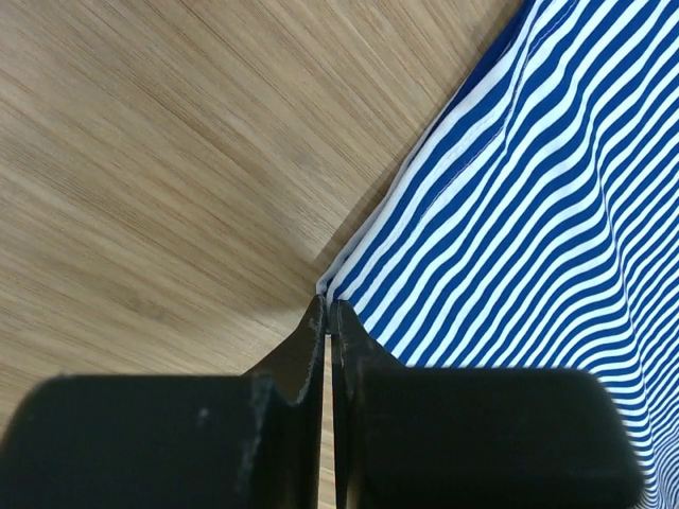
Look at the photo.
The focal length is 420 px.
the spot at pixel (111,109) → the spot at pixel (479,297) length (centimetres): 15.0
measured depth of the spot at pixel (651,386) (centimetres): 26.4
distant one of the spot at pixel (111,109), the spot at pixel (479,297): spot at pixel (479,297)
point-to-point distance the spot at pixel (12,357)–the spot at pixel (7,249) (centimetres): 3.5
